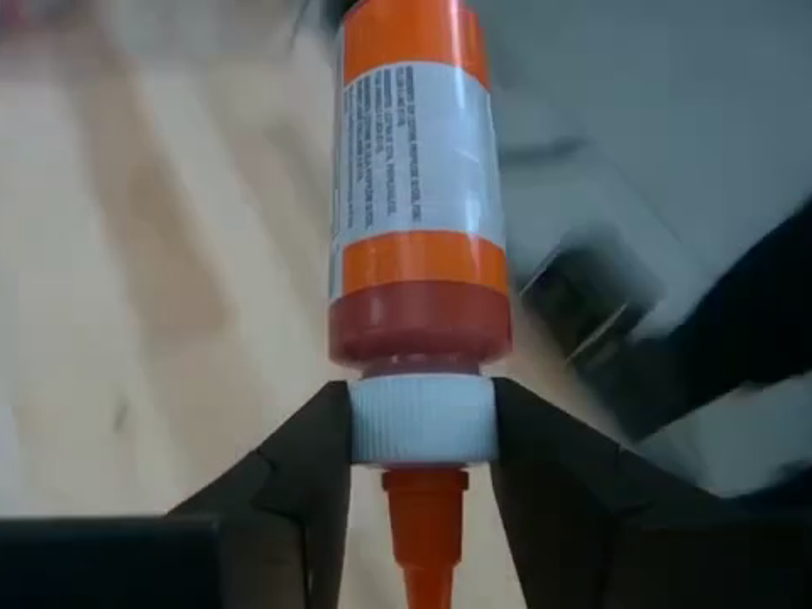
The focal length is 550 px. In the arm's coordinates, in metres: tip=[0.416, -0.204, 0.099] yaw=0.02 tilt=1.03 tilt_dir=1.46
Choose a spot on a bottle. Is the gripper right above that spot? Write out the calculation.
Bottle: at (420, 203)
Spot straight below the gripper: (424, 405)
Offset right in the image ≈ -0.010 m
Offset up in the image ≈ 0.021 m
Image right, in the arm's axes = (cos(yaw), sin(yaw)) = (cos(0.02), sin(0.02)) = (1.000, 0.020)
Image up, in the arm's axes = (-sin(yaw), cos(yaw)) = (-0.020, 1.000)
Move = offset right × image right + offset up × image up = -0.010 × (1.000, 0.020) + 0.021 × (-0.020, 1.000) = (-0.010, 0.021) m
Goal = tip + move = (0.416, -0.204) + (-0.010, 0.021) = (0.406, -0.183) m
Distance to move = √((-0.010)² + 0.021²) = 0.023 m
Lined up (within 0.02 m)? 0.023 ≥ 0.02, so no
